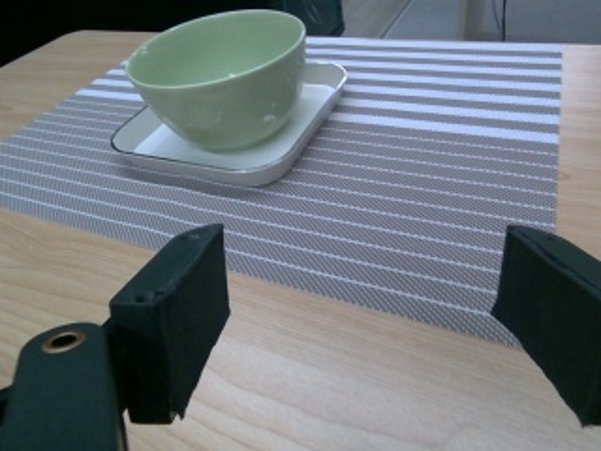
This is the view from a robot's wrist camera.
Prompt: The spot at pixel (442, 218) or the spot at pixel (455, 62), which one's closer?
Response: The spot at pixel (442, 218).

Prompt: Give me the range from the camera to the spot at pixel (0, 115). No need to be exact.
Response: 430 mm.

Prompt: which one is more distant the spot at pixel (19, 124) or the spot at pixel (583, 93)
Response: The spot at pixel (19, 124).

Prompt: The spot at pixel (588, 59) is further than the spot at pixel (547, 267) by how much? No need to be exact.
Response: 237 mm.

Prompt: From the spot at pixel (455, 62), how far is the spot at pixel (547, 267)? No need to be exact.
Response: 320 mm.

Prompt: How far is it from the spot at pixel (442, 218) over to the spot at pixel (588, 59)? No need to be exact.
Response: 222 mm.

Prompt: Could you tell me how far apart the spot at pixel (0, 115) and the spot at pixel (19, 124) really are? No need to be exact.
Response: 44 mm.

